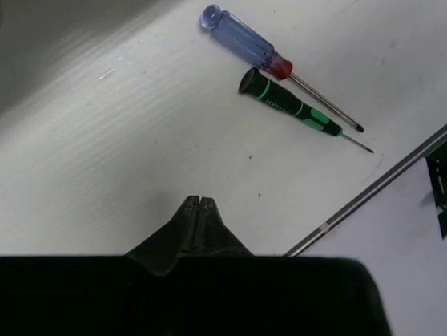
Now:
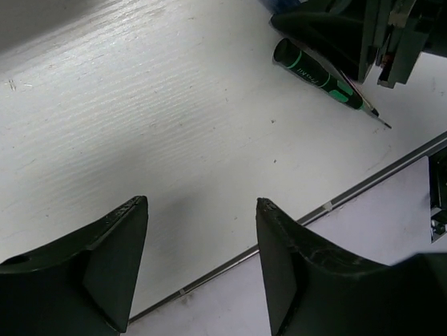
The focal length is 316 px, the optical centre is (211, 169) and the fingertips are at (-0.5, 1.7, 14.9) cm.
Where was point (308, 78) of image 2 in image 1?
[279, 108]
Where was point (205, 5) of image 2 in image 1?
[155, 56]
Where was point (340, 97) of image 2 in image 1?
[316, 125]
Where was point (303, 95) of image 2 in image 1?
[278, 125]
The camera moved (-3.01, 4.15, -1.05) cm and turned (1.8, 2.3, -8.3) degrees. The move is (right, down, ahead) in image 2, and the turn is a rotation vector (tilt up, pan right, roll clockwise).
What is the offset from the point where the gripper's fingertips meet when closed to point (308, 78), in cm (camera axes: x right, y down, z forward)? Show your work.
Match in image 1: (279, 108)
Lens distortion: small
Corrected for the turn = (279, 108) rotated by (-1.8, -2.3, 8.3) degrees = (273, 128)
Parallax in y = 128 - 78 = 50 px
Pixels from centre = 128 - 169 = -41 px
Depth = (focal length * move down - pixels from centre * move ahead) / parallax = (316 * 4.15 - (-41) * (-1.05)) / 50 = (1311.4 - 43.05) / 50 = 1268.35 / 50 = 25.4 cm
Right of the camera = (x - centre x) * depth / focal length = (308 - 211) * 25.4 / 316 = 7.8 cm
Down from the camera = (y - centre y) * depth / focal length = (78 - 169) * 25.4 / 316 = -7.3 cm
Offset = (right, down, depth) - fingertips = (7.8, -7.3, 25.4) - (-0.5, 1.7, 14.9) = (8.3, -9.0, 10.5) cm
Would the fingertips close on that exact spot? no
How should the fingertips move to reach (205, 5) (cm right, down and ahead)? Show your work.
Match in image 1: (155, 56)
Lens distortion: small
Corrected for the turn = (155, 56) rotated by (-1.8, -2.3, 8.3) degrees = (159, 59)
Parallax in y = 59 - 5 = 54 px
Pixels from centre = 59 - 169 = -110 px
Depth = (focal length * move down - pixels from centre * move ahead) / parallax = (316 * 4.15 - (-110) * (-1.05)) / 54 = (1311.4 - 115.5) / 54 = 1195.9 / 54 = 22.1 cm
Right of the camera = (x - centre x) * depth / focal length = (205 - 211) * 22.1 / 316 = -0.4 cm
Down from the camera = (y - centre y) * depth / focal length = (5 - 169) * 22.1 / 316 = -11.5 cm
Offset = (right, down, depth) - fingertips = (-0.4, -11.5, 22.1) - (-0.5, 1.7, 14.9) = (0.1, -13.2, 7.2) cm
Would the fingertips close on that exact spot? no
